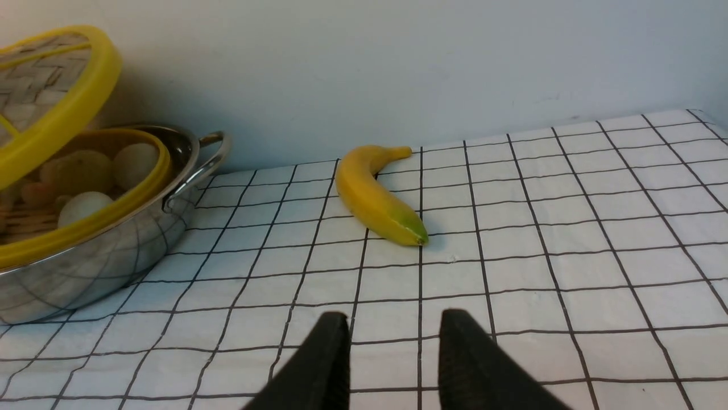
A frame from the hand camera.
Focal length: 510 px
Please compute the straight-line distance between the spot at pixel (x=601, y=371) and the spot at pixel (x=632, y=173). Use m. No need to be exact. roughly 0.23 m
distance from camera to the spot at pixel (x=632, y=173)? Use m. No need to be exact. I'd estimate 0.45 m.
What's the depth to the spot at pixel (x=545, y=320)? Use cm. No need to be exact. Roughly 33 cm from the viewpoint.
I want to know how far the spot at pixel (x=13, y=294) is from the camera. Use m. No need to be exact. That's 0.38 m.
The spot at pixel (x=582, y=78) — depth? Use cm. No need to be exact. Roughly 52 cm from the viewpoint.
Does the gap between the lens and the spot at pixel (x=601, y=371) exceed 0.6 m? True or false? false
